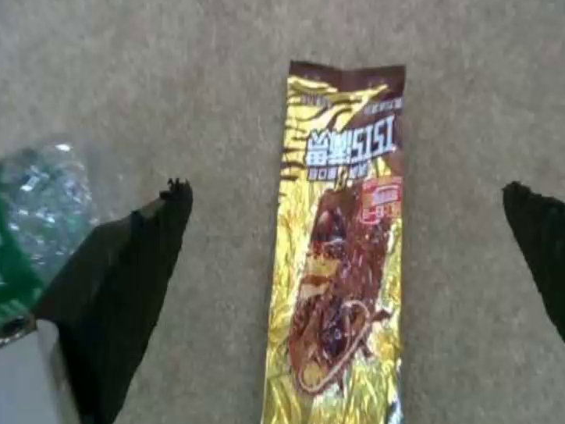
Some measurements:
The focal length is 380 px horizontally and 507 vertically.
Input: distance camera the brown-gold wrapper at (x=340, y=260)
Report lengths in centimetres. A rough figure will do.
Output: approximately 20 centimetres
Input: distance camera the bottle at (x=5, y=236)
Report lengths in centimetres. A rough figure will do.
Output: approximately 18 centimetres
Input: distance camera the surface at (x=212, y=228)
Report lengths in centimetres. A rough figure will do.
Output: approximately 23 centimetres
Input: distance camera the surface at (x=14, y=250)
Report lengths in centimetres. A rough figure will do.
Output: approximately 18 centimetres
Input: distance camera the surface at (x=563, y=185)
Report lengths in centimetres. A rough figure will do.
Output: approximately 21 centimetres
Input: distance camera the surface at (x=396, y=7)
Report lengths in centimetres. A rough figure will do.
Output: approximately 25 centimetres
